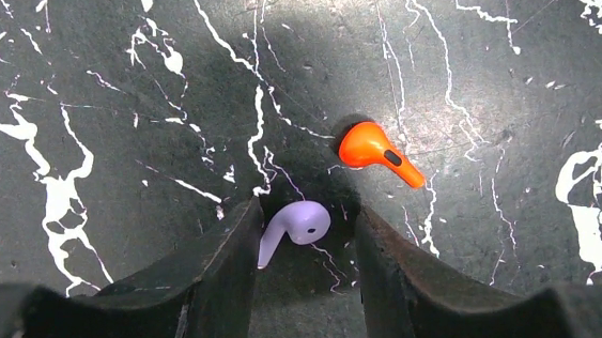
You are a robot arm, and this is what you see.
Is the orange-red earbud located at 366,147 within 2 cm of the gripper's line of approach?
No
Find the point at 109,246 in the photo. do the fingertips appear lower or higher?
Higher
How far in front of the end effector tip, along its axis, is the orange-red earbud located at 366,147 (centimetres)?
0.9 cm
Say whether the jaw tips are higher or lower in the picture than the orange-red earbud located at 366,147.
Lower
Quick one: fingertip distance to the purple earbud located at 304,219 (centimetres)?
0.5 cm
